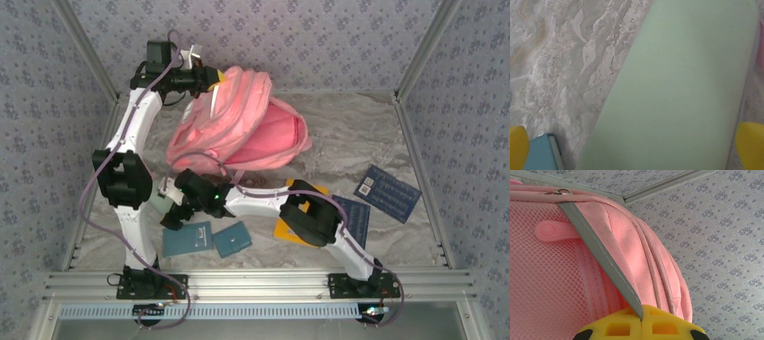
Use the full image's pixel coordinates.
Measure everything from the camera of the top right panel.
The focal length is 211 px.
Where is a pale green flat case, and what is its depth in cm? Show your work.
Pixel: (682, 86)
Opposite edges: (617, 77), (740, 112)
Span in pixels = √((740 - 617)² + (112 - 77)²) = 128 px
Physical span ≈ 6.8 cm
Distance = focal length × physical span / span in pixels = 211 × 6.8 / 128 = 11.2 cm
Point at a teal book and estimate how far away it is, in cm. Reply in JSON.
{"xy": [542, 165], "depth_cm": 13.6}
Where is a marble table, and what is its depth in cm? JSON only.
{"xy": [537, 32], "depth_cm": 19.8}
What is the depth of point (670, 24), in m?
0.133
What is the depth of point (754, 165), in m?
0.082
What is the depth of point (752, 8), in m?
0.132
